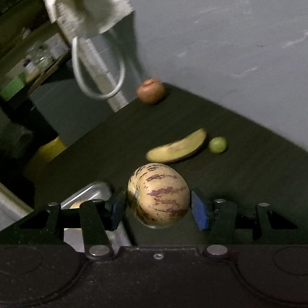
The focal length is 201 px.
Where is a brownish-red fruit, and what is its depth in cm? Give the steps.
Pixel: (151, 90)
Edges: (141, 100), (162, 82)
Span in the image = √((162 − 141)² + (100 − 82)²) = 28 px
Physical span ≈ 7.1 cm
Depth = focal length × physical span / span in the image = 201 × 7.1 / 28 = 51.0 cm
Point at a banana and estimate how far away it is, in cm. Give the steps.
Pixel: (176, 147)
Edges: (150, 161), (206, 137)
Span in the image = √((206 − 150)² + (161 − 137)²) = 61 px
Physical span ≈ 10.5 cm
Depth = focal length × physical span / span in the image = 201 × 10.5 / 61 = 34.6 cm
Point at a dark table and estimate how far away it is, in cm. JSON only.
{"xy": [263, 173], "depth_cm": 25.7}
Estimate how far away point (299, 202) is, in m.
0.204
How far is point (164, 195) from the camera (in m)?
0.123
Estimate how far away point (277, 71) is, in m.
0.222
